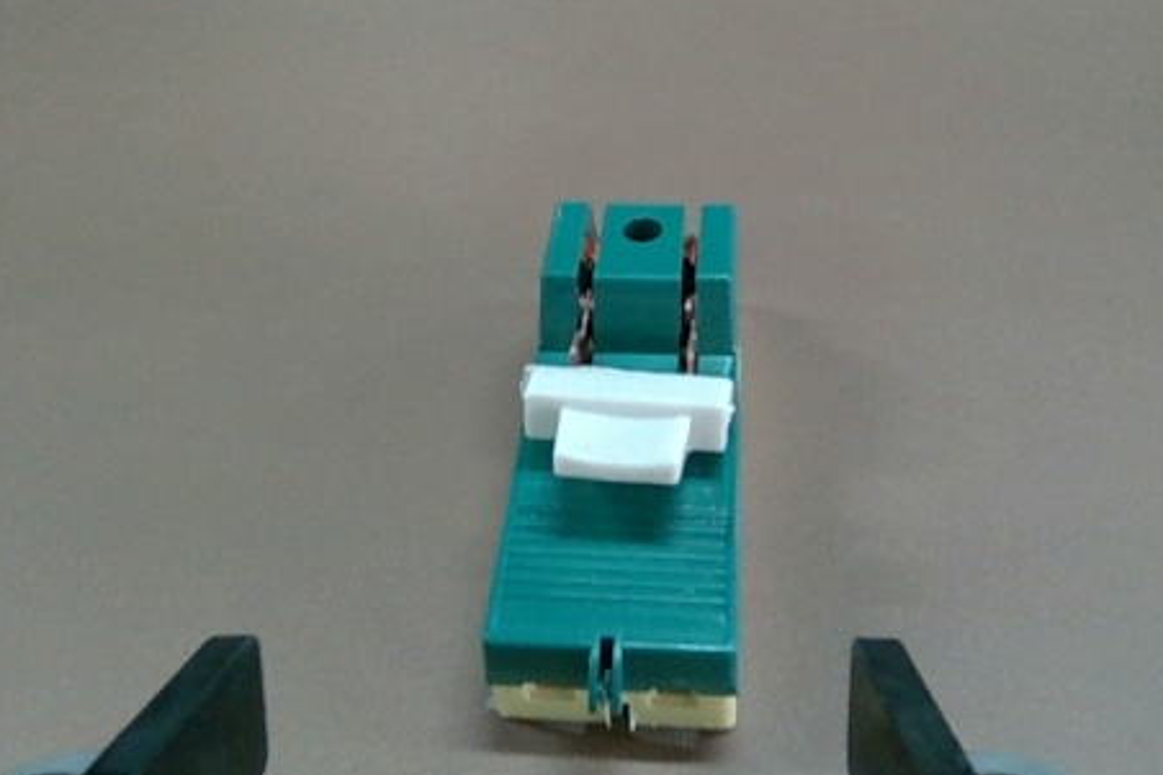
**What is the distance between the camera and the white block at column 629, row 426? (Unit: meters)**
0.180m

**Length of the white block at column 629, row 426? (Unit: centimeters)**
3.7cm

